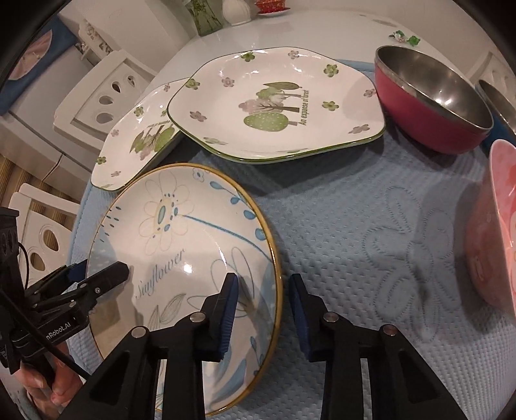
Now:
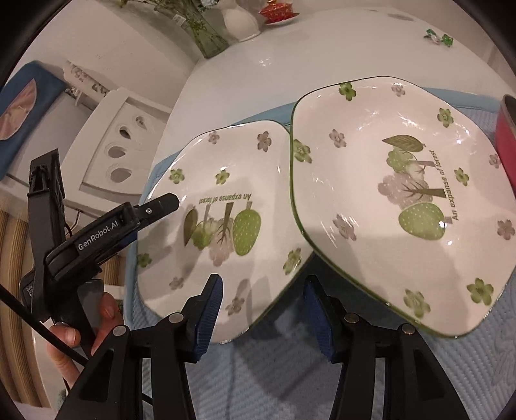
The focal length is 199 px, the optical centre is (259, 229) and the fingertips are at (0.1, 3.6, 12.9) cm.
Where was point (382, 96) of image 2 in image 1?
[278, 59]
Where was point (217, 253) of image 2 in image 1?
[144, 152]
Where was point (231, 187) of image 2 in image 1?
[167, 117]
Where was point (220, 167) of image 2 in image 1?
[164, 106]
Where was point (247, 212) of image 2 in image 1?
[169, 128]
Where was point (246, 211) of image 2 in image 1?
[168, 128]
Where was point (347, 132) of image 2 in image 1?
[237, 79]
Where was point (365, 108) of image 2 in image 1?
[260, 65]
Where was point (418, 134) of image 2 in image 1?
[302, 82]
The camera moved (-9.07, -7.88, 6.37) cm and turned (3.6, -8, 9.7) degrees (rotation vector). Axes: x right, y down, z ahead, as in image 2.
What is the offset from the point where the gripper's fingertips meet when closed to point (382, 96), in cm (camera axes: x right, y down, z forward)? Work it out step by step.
Match in image 1: (278, 59)
Lens distortion: too large to triangulate
Depth by eye ≈ 11.5 cm
Right of the camera ≈ 10.3 cm
Down from the camera ≈ -11.1 cm
From the fingertips = (right, down, depth) - fingertips = (10.3, -11.1, 11.5) - (0.1, 3.6, 12.9) = (10.2, -14.7, -1.4) cm
If I closed now, would that point be between the fingertips? no
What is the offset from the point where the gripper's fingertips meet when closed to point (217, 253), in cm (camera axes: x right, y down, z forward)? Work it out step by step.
Match in image 1: (144, 152)
Lens distortion: too large to triangulate
Depth by eye ≈ 16.6 cm
Right of the camera = (x - centre x) × depth / focal length = (217 - 259) × 16.6 / 199 = -3.5 cm
Down from the camera = (y - centre y) × depth / focal length = (253 - 229) × 16.6 / 199 = 2.0 cm
From the fingertips = (right, down, depth) - fingertips = (-3.5, 2.0, 16.6) - (0.1, 3.6, 12.9) = (-3.6, -1.6, 3.7) cm
If I closed now, would that point be between the fingertips? no
